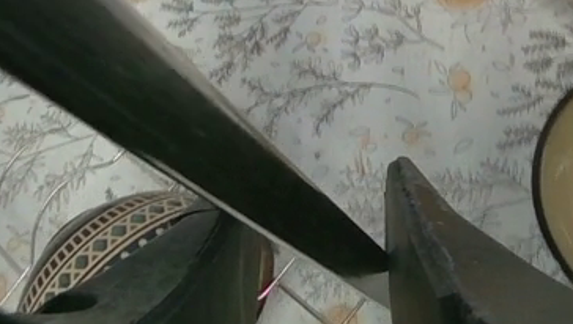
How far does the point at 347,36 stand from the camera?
407 mm

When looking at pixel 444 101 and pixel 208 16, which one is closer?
pixel 444 101

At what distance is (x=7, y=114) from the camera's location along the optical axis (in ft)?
1.54

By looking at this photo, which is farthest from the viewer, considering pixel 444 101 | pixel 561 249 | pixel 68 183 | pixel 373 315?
pixel 68 183

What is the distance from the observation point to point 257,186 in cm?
9.2

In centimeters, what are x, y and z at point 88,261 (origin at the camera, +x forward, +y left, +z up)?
(28.3, 7.9, -3.9)

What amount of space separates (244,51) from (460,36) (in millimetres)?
134

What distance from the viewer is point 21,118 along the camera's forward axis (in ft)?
1.52

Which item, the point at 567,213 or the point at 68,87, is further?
the point at 567,213

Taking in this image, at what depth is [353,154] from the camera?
380 mm

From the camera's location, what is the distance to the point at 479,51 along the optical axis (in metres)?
0.38

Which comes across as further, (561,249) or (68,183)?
(68,183)

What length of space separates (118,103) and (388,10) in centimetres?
35.6

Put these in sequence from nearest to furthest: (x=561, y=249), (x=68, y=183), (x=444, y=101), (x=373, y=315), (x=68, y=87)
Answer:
(x=68, y=87) < (x=561, y=249) < (x=373, y=315) < (x=444, y=101) < (x=68, y=183)

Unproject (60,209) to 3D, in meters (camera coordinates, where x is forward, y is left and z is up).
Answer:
(0.429, 0.137, -0.028)

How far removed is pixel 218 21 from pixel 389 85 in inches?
5.00

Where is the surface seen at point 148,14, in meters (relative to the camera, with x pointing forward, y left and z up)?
(0.462, 0.093, 0.101)

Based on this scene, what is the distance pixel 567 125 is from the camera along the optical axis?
286 mm

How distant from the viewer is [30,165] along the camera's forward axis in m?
0.45

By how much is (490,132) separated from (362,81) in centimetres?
8.0

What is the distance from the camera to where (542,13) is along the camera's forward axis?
372 millimetres

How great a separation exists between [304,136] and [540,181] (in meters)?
0.15
